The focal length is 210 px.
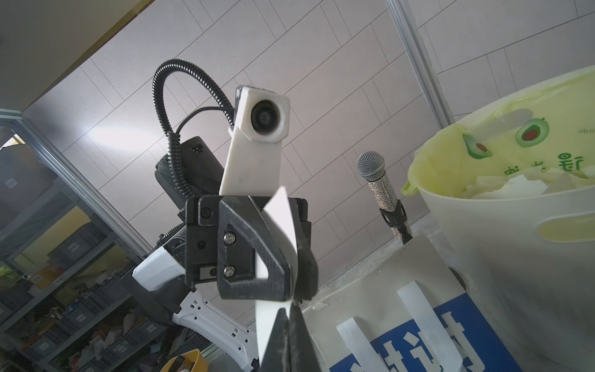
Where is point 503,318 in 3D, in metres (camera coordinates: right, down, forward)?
(0.342, 0.178, 0.330)

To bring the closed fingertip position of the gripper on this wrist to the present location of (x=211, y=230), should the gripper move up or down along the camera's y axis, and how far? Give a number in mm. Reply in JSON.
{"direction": "up", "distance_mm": 24}

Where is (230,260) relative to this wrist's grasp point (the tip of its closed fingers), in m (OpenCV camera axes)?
(-0.038, -0.012, 0.042)

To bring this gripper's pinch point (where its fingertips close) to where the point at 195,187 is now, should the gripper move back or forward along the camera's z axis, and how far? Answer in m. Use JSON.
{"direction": "forward", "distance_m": 0.138}

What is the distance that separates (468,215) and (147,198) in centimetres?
80.7

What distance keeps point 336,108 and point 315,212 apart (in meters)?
0.33

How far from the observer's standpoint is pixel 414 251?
26.8 centimetres

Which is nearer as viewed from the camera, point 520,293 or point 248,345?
point 520,293

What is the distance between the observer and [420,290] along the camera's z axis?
25.7 centimetres

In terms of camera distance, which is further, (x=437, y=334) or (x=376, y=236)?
(x=376, y=236)

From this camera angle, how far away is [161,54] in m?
0.59

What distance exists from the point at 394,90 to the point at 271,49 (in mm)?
393

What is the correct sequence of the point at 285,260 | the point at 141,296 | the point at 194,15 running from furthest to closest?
the point at 194,15
the point at 141,296
the point at 285,260

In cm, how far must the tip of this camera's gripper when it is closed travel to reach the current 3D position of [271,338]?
2.2

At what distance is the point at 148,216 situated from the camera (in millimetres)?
697

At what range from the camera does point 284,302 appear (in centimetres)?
9.3

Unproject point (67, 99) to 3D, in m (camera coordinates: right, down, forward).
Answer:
(-0.633, -0.263, 0.598)

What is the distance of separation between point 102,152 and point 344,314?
79.1 centimetres

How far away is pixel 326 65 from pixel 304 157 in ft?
0.87

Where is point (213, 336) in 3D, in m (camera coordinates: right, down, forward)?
(-0.164, 0.282, 0.453)

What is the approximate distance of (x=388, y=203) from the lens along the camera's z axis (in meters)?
0.43

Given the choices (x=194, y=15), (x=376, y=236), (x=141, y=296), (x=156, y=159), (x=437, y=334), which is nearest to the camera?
(x=437, y=334)

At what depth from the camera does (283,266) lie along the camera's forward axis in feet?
0.30

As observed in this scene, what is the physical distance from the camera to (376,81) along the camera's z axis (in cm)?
64.3

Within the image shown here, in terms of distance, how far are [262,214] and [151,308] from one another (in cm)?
43.0

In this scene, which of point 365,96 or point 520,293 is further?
point 365,96

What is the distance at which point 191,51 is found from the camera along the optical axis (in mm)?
595
